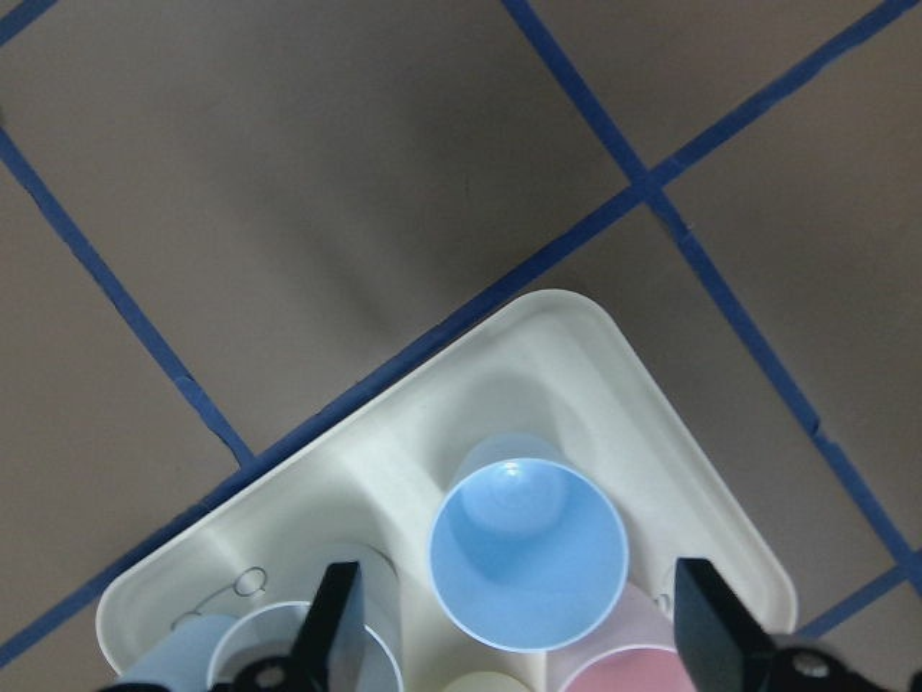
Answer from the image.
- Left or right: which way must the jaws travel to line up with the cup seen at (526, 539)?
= right
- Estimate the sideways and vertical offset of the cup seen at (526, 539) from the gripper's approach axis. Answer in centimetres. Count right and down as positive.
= (1.7, 5.7)
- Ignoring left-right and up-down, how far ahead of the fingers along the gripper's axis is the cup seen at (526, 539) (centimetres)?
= 16.8
